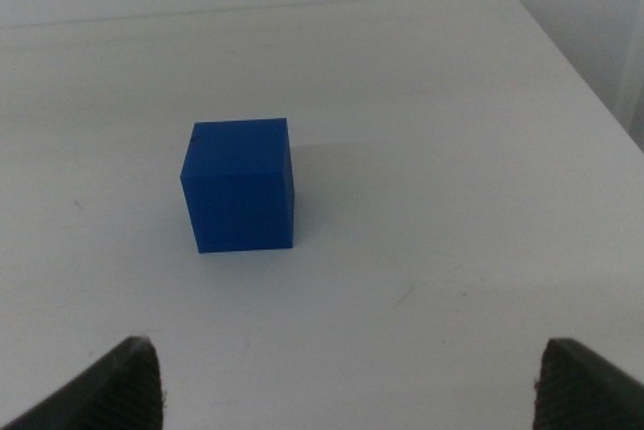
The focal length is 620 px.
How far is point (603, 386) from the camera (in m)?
0.10
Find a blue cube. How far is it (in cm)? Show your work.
Pixel: (238, 189)
Edges: (234, 120), (240, 249)
Size in the image = sqrt((240 - 234)**2 + (249 - 120)**2) = 129 px
Real size ~ 6.9 cm
Depth = focal length * real size / size in the image = 620 * 6.9 / 129 = 33.2 cm
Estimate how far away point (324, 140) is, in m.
0.41
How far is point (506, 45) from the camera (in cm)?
51.1
